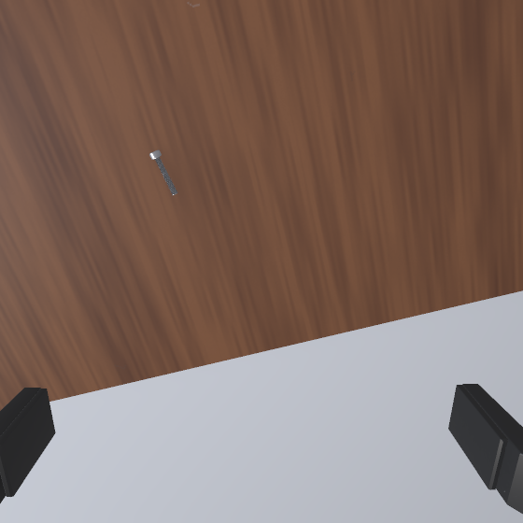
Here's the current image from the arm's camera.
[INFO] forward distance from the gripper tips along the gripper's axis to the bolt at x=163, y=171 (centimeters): 8.6
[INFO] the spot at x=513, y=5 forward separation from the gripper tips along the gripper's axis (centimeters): 9.0
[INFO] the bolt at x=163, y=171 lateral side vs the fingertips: left
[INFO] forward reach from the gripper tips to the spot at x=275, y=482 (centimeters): 9.8
